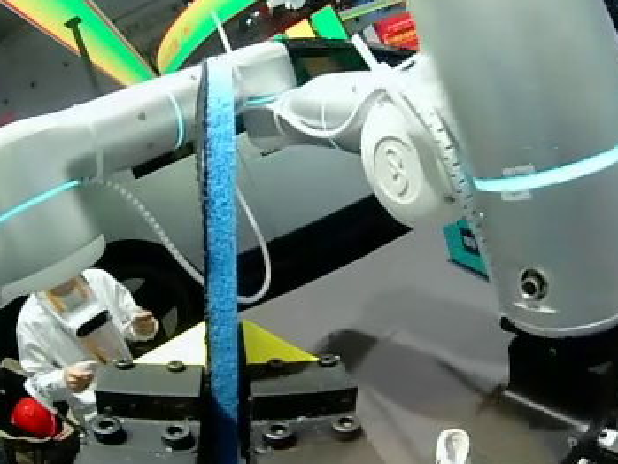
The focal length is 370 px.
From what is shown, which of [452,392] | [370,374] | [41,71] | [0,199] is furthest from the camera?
[41,71]

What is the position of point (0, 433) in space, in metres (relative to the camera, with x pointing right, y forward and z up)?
(-1.376, 1.160, -1.057)

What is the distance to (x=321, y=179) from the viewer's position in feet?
8.995

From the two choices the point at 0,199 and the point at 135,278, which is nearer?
the point at 0,199

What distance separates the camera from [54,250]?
323mm

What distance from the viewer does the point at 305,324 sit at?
849 mm

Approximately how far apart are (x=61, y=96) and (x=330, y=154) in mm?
4968

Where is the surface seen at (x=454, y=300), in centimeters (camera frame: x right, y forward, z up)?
(28.8, 69.2, -13.6)

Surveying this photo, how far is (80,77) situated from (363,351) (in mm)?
6371

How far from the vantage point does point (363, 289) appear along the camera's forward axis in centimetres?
89.8

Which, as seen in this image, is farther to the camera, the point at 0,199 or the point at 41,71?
the point at 41,71

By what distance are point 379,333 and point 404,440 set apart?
0.909 feet

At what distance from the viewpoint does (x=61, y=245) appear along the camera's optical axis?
32.8 cm

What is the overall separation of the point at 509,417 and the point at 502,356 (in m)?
0.120

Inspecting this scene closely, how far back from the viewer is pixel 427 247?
95.2cm

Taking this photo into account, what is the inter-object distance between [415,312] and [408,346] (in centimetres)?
10.3

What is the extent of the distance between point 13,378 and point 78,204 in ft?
6.279

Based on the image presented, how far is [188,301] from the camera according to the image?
8.546 feet

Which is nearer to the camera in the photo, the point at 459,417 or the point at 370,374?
the point at 459,417

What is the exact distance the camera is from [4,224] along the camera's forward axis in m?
0.291

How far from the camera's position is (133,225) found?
7.905ft

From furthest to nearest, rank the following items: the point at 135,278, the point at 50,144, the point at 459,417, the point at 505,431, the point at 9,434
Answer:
the point at 135,278 → the point at 9,434 → the point at 459,417 → the point at 505,431 → the point at 50,144

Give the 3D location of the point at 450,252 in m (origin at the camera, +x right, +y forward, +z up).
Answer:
(0.327, 0.821, -0.052)
